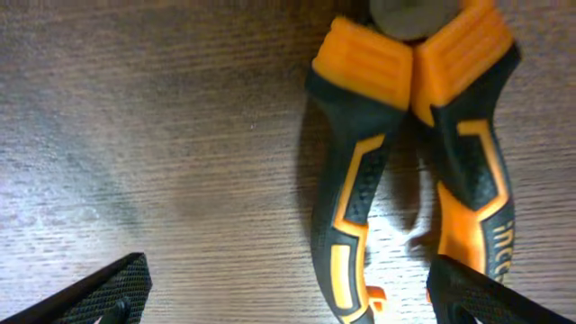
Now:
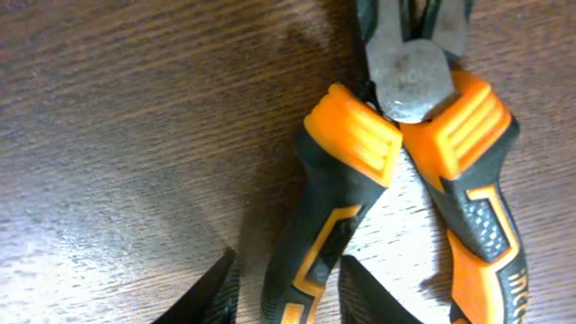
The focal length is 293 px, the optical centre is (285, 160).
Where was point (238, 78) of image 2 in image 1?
out of view
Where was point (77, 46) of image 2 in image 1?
out of view
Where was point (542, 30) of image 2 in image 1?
out of view
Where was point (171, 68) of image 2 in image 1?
out of view
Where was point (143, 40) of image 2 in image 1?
out of view
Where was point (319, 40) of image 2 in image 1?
out of view
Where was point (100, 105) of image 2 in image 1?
out of view
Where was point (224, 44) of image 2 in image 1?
out of view
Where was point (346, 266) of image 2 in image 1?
on the gripper
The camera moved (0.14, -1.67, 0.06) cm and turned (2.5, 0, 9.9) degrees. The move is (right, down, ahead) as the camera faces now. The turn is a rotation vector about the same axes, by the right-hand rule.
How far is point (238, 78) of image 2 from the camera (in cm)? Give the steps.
In image 1: out of view, so can't triangulate
Depth by eye ≈ 7.0 cm
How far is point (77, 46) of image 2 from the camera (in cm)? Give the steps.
In image 1: out of view, so can't triangulate
Depth by eye ≈ 6.4 cm
